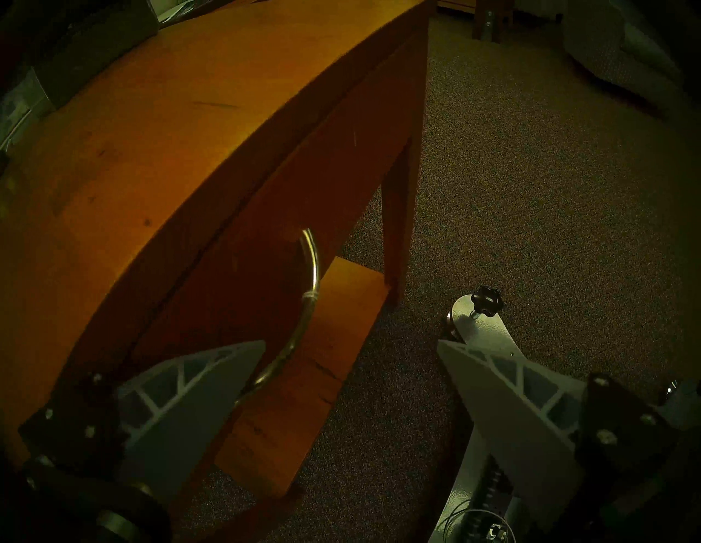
Question: Work out how far pixel <484, 290> is from the camera's viewpoint. [cm] Return JSON.
Answer: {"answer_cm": 50.0}

Question: Find which of pixel <302, 38> and pixel <212, 156> lies farther from the camera. Return JSON.
Answer: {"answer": "pixel <302, 38>"}

Question: What distance is there between pixel <302, 38> and pixel <224, 77>? [cm] Return JSON.
Answer: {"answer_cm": 5.1}

